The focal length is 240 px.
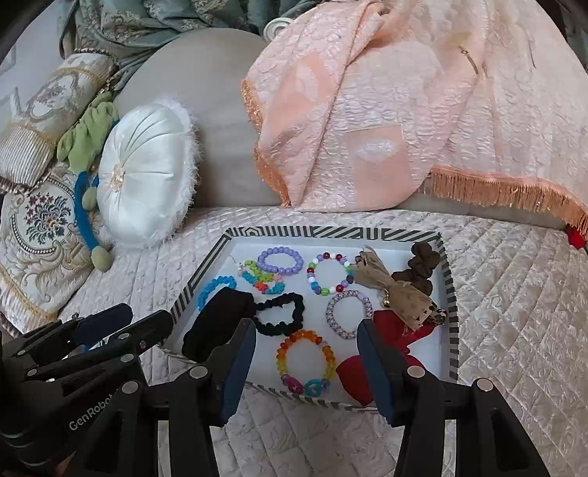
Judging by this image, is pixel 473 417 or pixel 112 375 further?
pixel 112 375

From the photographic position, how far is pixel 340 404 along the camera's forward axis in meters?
0.155

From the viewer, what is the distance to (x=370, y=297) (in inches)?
10.64

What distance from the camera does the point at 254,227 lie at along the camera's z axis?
0.381 metres

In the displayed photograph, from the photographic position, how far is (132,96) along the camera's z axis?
21.53 inches

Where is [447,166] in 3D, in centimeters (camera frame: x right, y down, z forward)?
(23.3, -11.8, 30.8)

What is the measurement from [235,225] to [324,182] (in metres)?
0.198

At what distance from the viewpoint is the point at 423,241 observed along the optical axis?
295 mm

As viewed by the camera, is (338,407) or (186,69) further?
(186,69)

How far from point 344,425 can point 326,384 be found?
45 mm

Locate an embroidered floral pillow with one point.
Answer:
(37, 228)

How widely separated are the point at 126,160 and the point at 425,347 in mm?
657

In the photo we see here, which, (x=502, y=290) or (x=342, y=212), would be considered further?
(x=342, y=212)

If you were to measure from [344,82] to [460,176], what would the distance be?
24.2 cm

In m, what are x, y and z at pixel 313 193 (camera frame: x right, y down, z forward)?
(0.036, -0.085, 0.452)

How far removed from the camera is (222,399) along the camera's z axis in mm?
63

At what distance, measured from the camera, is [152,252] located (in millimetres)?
485

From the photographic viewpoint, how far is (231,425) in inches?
7.11
